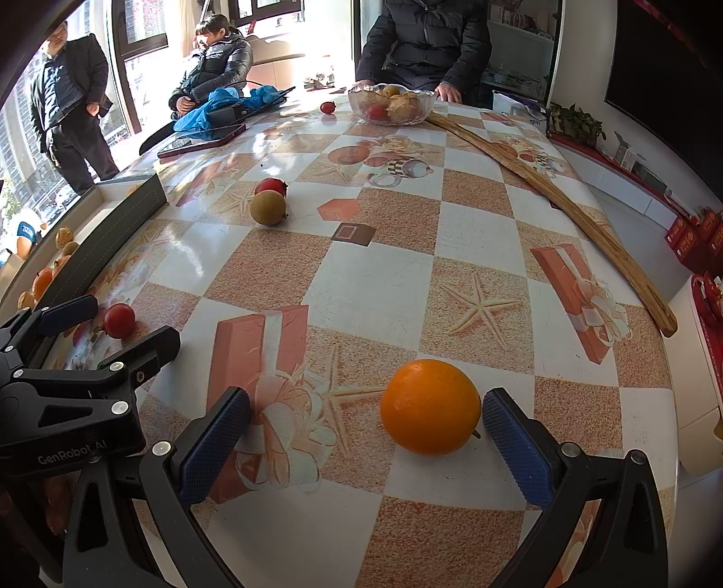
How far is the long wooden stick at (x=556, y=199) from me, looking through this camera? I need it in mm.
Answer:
198
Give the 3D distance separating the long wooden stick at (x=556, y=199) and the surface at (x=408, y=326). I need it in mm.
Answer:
201
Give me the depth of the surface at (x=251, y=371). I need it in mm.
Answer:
121
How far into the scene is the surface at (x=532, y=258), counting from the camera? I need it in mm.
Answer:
163
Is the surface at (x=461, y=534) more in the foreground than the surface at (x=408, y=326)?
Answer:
Yes.
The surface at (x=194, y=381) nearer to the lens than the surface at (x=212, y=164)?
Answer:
Yes.
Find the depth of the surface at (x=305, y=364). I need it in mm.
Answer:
123
